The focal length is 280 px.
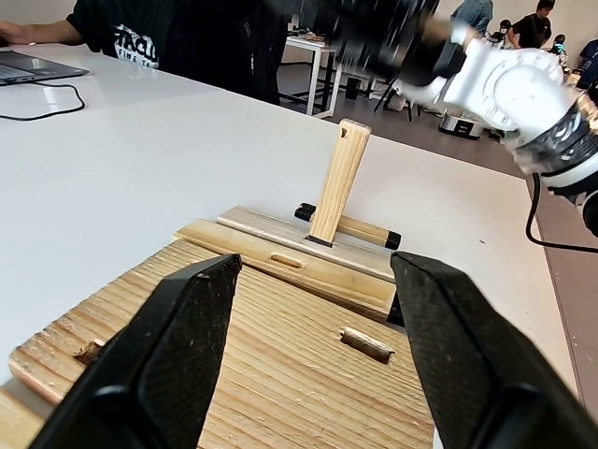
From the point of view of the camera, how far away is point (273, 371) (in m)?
0.172

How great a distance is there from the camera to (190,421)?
2.54 inches

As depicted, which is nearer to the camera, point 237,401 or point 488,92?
point 237,401

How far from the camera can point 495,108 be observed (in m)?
0.226

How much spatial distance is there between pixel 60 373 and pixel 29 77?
2.330 feet

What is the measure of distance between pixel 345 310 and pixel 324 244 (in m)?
0.082

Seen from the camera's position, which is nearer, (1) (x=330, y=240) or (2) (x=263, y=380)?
(2) (x=263, y=380)

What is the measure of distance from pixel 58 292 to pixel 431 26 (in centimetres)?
33.6

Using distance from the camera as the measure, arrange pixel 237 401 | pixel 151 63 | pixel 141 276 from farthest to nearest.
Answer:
1. pixel 151 63
2. pixel 141 276
3. pixel 237 401

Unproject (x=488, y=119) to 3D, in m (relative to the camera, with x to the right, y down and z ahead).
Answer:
(0.149, -0.102, 0.234)

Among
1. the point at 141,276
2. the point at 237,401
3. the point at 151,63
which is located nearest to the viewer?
the point at 237,401

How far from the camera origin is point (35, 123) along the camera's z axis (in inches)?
16.66

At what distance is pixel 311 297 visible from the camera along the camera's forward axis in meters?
0.226

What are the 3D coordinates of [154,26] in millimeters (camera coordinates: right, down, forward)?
(-435, -615, 806)

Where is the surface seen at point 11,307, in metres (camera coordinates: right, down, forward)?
(-0.215, 0.047, 0.203)

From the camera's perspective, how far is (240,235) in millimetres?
274

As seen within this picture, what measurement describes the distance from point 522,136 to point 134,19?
1051mm

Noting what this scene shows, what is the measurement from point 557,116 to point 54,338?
0.374 metres

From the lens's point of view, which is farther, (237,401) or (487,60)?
(487,60)

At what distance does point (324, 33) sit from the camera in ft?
0.638

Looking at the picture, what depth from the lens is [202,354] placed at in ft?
0.233

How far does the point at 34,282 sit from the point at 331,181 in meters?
0.256

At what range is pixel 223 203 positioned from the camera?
1.125ft
